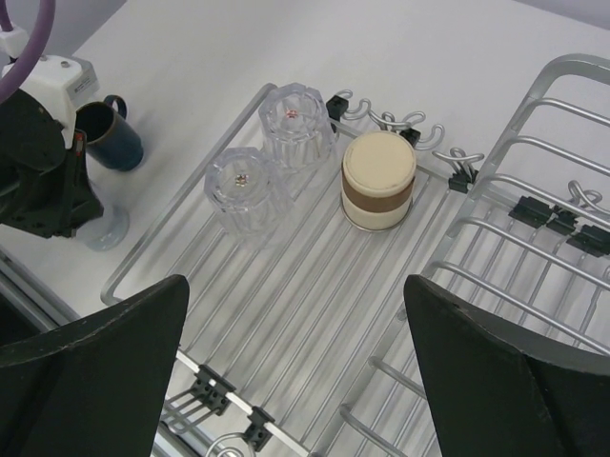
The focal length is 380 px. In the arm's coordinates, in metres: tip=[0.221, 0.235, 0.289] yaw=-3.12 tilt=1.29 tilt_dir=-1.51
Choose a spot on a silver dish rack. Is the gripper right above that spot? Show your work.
Silver dish rack: pixel (299, 324)
Spot straight below the gripper: (331, 352)
Gap right in the picture: about -0.034 m
Gap up in the picture: about 0.031 m
Picture right, in the arm's axes = (cos(yaw), sin(yaw)) = (cos(-3.12), sin(-3.12)) = (-1.000, -0.022)
Picture up, in the arm's axes = (-sin(yaw), cos(yaw)) = (0.022, -1.000)
Move = gap right * picture right + gap up * picture up = -0.034 * (-1.000, -0.022) + 0.031 * (0.022, -1.000) = (0.035, -0.030) m
New position = tip + move = (0.221, 0.235) + (0.035, -0.030) = (0.256, 0.205) m
Length of the move = sqrt(0.035^2 + (-0.030)^2) = 0.046 m
Lined up (within 0.02 m)? 0.046 >= 0.02, so no
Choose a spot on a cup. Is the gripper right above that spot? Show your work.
Cup: pixel (246, 190)
Spot straight below the gripper: (331, 352)
Gap right in the picture: about -0.065 m
Gap up in the picture: about 0.126 m
Picture right, in the arm's axes = (cos(yaw), sin(yaw)) = (cos(-3.12), sin(-3.12)) = (-1.000, -0.022)
Picture up, in the arm's axes = (-sin(yaw), cos(yaw)) = (0.022, -1.000)
Move = gap right * picture right + gap up * picture up = -0.065 * (-1.000, -0.022) + 0.126 * (0.022, -1.000) = (0.068, -0.125) m
New position = tip + move = (0.221, 0.235) + (0.068, -0.125) = (0.289, 0.110) m
Length of the move = sqrt(0.068^2 + (-0.125)^2) = 0.142 m
Lined up (within 0.02 m)? 0.142 >= 0.02, so no
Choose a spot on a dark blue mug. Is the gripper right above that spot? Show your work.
Dark blue mug: pixel (112, 143)
Spot straight below the gripper: (331, 352)
Gap right in the picture: about -0.260 m
Gap up in the picture: about 0.245 m
Picture right, in the arm's axes = (cos(yaw), sin(yaw)) = (cos(-3.12), sin(-3.12)) = (-1.000, -0.022)
Picture up, in the arm's axes = (-sin(yaw), cos(yaw)) = (0.022, -1.000)
Move = gap right * picture right + gap up * picture up = -0.260 * (-1.000, -0.022) + 0.245 * (0.022, -1.000) = (0.265, -0.239) m
New position = tip + move = (0.221, 0.235) + (0.265, -0.239) = (0.486, -0.004) m
Length of the move = sqrt(0.265^2 + (-0.239)^2) = 0.357 m
Lined up (within 0.02 m)? 0.357 >= 0.02, so no
